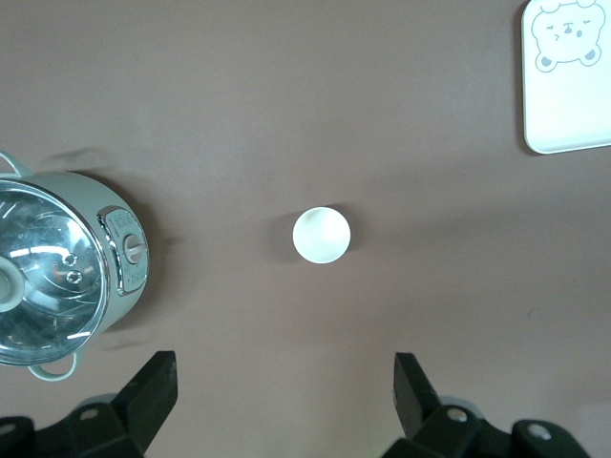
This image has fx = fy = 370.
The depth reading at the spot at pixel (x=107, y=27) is 527 millimeters.
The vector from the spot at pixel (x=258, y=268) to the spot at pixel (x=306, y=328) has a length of 129 millimeters.
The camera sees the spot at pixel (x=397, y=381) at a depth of 145 millimeters.
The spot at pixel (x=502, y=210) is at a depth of 574 millimeters.
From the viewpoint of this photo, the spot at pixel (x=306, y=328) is 612 millimeters away.
